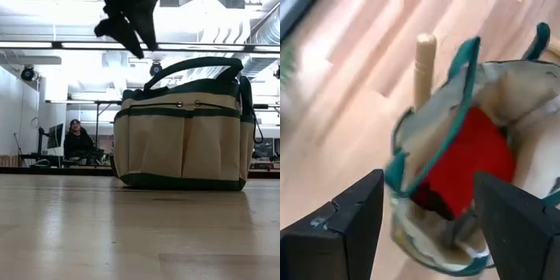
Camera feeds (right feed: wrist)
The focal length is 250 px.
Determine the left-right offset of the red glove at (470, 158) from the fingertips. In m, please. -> It comes to 0.058 m to the right.
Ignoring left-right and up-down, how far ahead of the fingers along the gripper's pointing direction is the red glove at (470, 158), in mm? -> 148 mm from the fingertips.
